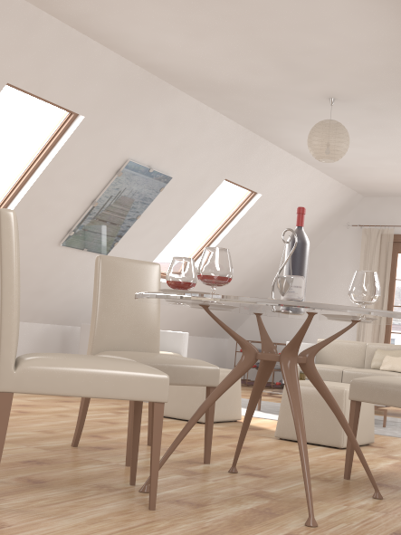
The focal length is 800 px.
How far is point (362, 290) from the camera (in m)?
3.282
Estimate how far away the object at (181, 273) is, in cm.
346.0
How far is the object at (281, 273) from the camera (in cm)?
327.3
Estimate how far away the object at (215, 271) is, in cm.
297.0
